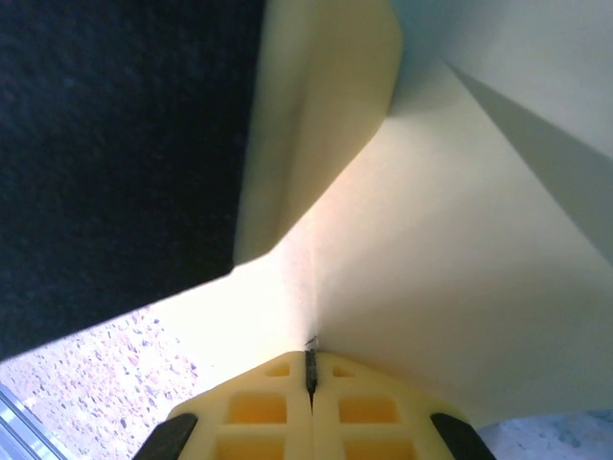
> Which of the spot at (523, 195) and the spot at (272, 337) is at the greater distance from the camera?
the spot at (272, 337)
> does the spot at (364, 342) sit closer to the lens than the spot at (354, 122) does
no
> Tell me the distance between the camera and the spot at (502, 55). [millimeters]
56 millimeters
